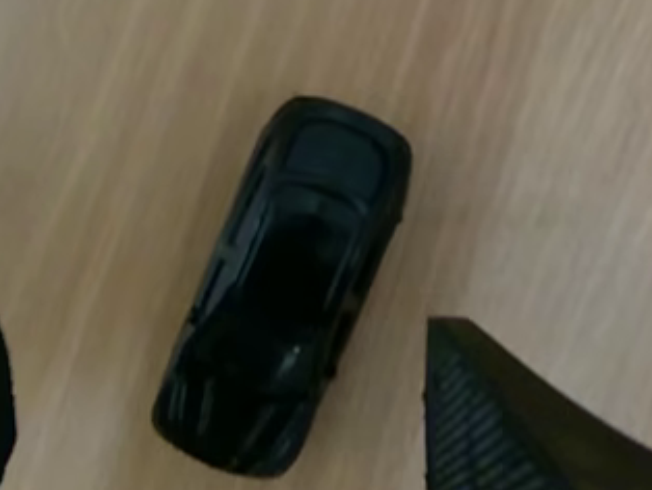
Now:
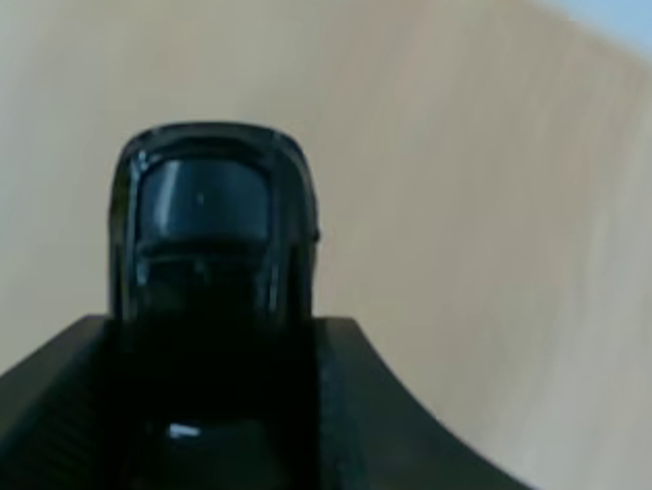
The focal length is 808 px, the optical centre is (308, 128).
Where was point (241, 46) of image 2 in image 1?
out of view
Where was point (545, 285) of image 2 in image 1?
out of view
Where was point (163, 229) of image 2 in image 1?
moved
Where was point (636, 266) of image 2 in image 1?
out of view
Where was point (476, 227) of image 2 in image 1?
out of view
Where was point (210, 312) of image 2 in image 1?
moved
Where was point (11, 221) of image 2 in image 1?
out of view
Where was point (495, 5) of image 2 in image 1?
out of view
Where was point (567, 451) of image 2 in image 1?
out of view
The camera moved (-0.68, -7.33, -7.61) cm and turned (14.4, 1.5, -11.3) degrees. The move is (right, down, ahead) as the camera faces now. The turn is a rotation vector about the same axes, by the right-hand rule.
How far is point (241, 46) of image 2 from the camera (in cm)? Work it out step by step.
In image 1: out of view, so can't triangulate
Depth ~ 26.0 cm
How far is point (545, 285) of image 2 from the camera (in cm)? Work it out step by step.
In image 1: out of view, so can't triangulate
Depth ~ 24.8 cm
